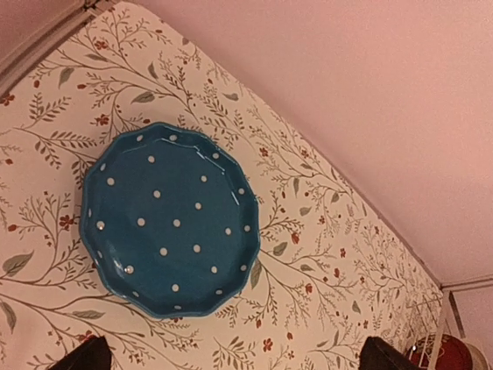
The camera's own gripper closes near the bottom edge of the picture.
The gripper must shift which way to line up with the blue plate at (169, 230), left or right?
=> left
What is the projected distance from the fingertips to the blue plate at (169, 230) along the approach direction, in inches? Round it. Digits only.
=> 7
